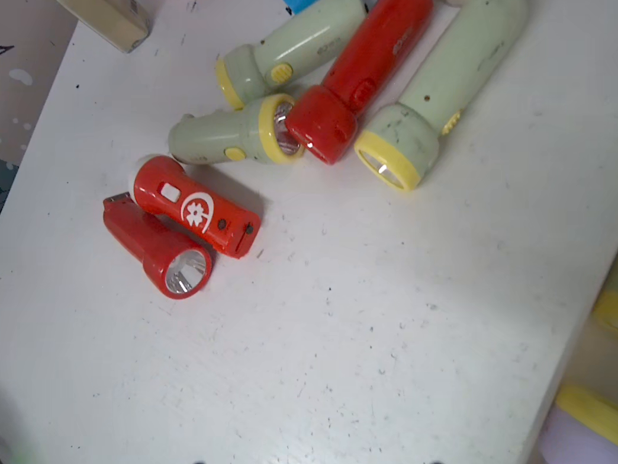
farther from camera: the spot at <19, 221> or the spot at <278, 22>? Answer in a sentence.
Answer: Of the spot at <19, 221> and the spot at <278, 22>, the camera is farther from the spot at <19, 221>.
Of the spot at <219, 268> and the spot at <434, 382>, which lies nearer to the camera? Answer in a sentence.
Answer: Between the spot at <219, 268> and the spot at <434, 382>, the one closer to the camera is the spot at <434, 382>.
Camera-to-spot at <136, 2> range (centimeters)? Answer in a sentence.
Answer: The spot at <136, 2> has a depth from the camera of 46.2 centimetres.
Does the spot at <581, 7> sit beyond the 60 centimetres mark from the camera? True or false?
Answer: False
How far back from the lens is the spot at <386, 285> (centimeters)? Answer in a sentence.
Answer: The range from the camera to the spot at <386, 285> is 25.5 centimetres.
